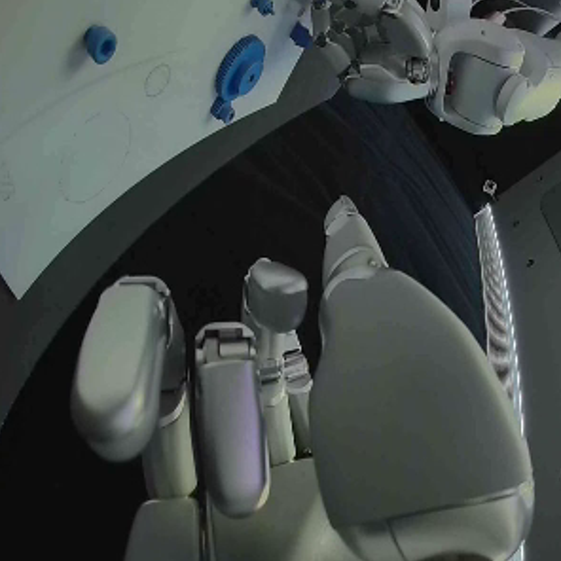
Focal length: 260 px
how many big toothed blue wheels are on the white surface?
there's one big toothed blue wheel.
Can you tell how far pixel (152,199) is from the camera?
About 30.5 centimeters
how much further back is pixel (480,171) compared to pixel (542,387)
About 137.0 centimeters
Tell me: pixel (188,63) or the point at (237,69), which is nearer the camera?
Pixel (188,63)
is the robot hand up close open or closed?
it looks open
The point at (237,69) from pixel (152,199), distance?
About 16.3 centimeters
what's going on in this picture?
a grey robot hand is held near a white surface with some blue plastic parts on it, and another robot hand is reaching in at the top.
